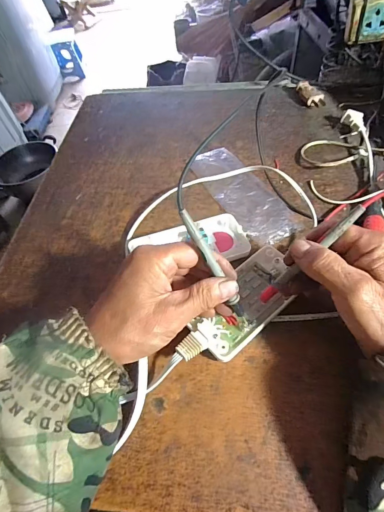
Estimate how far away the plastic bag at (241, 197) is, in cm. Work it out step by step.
Edges: (199, 155), (289, 242)
Physical size: about 16.0 cm
Size in pixels = sqrt((289 - 199)^2 + (242 - 155)^2) = 125 px
Focal length: about 320 px
Distance from the camera = focal length * physical size / size in pixels = 320 * 16.0 / 125 = 41.0 cm
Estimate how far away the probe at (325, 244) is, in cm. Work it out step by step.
Edges: (261, 300), (364, 207)
Physical size: about 11.5 cm
Size in pixels = sqrt((364 - 261)^2 + (300 - 207)^2) = 139 px
Distance from the camera = focal length * physical size / size in pixels = 320 * 11.5 / 139 = 26.5 cm
